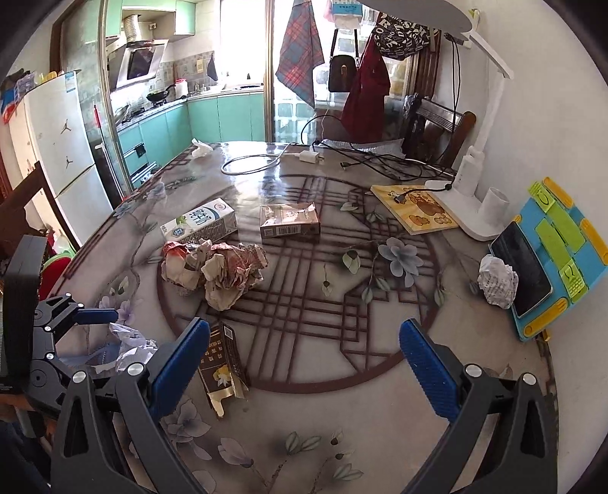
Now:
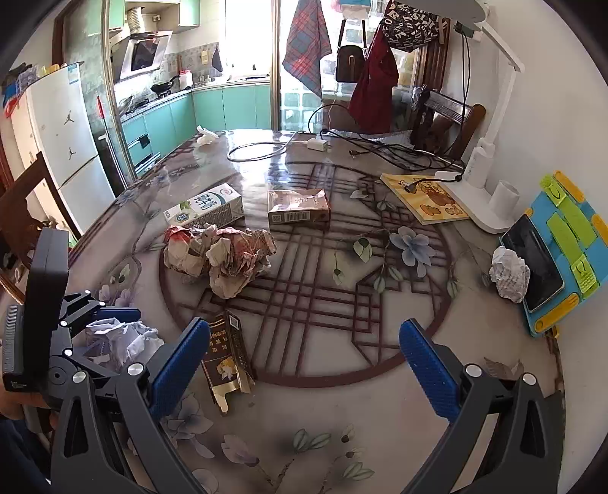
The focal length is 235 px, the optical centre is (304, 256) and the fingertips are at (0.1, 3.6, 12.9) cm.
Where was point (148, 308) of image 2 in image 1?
[147, 319]
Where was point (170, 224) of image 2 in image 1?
[166, 239]
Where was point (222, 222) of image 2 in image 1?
[217, 236]
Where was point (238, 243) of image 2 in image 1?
[231, 258]
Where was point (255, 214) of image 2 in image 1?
[248, 228]
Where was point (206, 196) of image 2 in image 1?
[200, 211]
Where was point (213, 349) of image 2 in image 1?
[209, 358]
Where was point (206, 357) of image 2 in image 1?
[203, 365]
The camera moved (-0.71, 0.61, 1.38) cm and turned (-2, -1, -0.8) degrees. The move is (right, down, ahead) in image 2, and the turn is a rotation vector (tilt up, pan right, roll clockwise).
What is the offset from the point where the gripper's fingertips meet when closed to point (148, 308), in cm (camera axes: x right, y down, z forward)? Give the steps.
Same point in image 1: (147, 319)
Lens distortion: too large to triangulate
Depth ~ 23.0 cm
Right of the camera ~ -18.8 cm
Down from the camera ~ 6.3 cm
Offset = (right, down, depth) - fingertips = (-18.8, 6.3, 23.0) - (0.1, 3.6, 12.9) = (-18.9, 2.7, 10.1) cm
Between the fingers? no
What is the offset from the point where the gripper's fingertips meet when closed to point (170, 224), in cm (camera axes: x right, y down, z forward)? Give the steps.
Same point in image 1: (166, 239)
Lens distortion: too large to triangulate
Depth ~ 27.4 cm
Right of the camera ~ -18.0 cm
Down from the camera ~ -4.2 cm
Offset = (right, down, depth) - fingertips = (-18.0, -4.2, 27.4) - (0.1, 3.6, 12.9) = (-18.1, -7.8, 14.5) cm
Between the fingers? no
